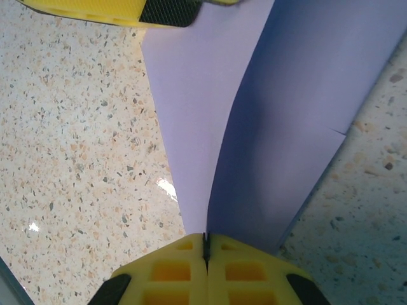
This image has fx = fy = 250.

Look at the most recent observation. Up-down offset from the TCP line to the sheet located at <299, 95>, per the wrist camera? 2.1 in up
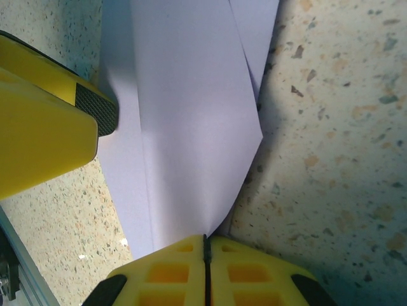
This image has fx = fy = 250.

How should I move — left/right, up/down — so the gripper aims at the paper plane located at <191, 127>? 0.2 in left; 1.6 in up
